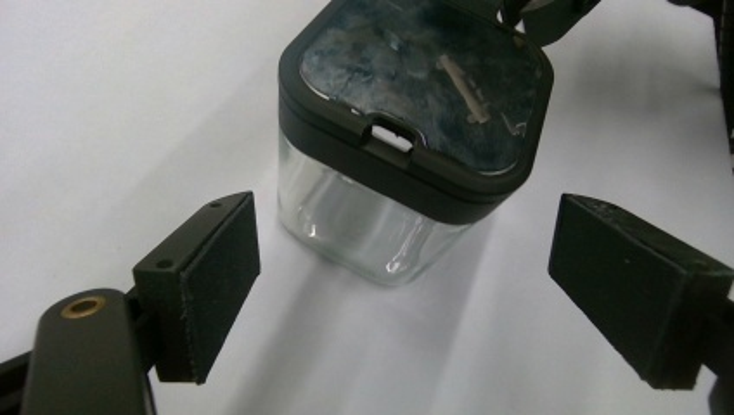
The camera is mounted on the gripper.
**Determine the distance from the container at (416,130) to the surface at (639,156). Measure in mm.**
approximately 223 mm

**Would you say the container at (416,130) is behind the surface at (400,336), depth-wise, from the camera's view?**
no

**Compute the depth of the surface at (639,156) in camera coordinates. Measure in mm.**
approximately 244 mm

